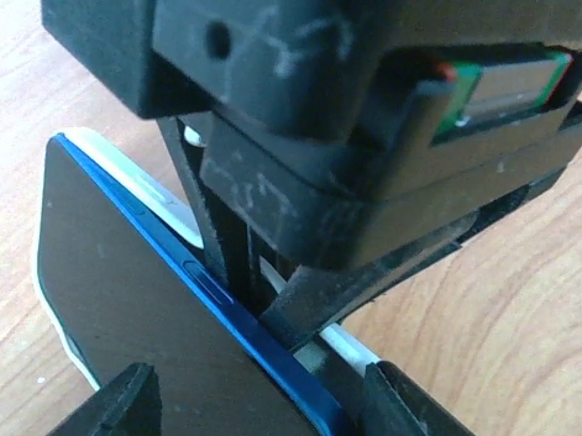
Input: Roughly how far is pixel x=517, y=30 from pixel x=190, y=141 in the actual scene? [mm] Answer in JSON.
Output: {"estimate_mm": 61}
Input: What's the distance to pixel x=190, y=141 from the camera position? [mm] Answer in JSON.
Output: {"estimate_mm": 91}
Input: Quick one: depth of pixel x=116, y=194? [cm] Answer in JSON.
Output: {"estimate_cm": 13.1}
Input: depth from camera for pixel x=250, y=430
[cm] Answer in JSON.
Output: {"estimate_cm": 10.4}
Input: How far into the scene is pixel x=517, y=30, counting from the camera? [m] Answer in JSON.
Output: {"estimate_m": 0.044}
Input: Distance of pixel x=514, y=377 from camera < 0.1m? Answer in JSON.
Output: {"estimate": false}
